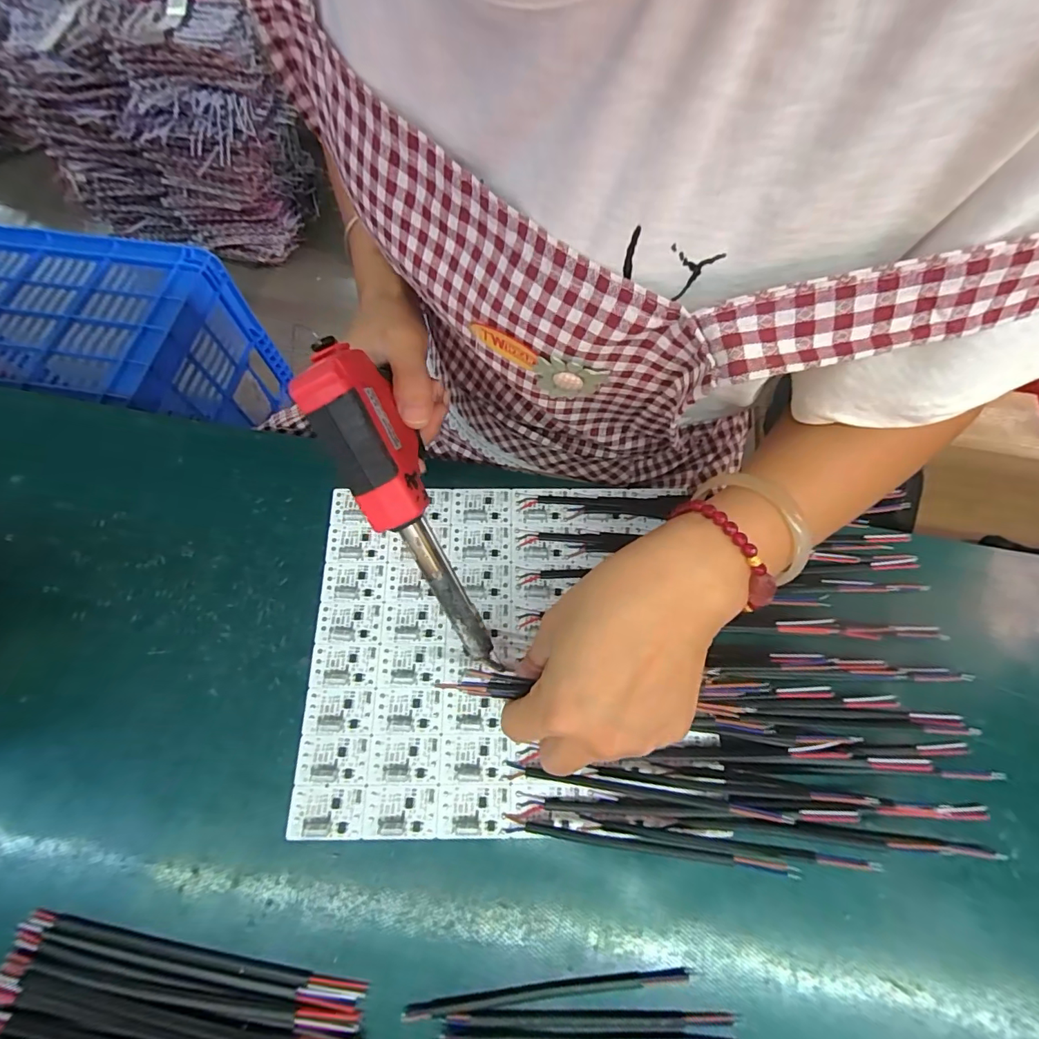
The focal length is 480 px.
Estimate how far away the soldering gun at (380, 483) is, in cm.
24.7
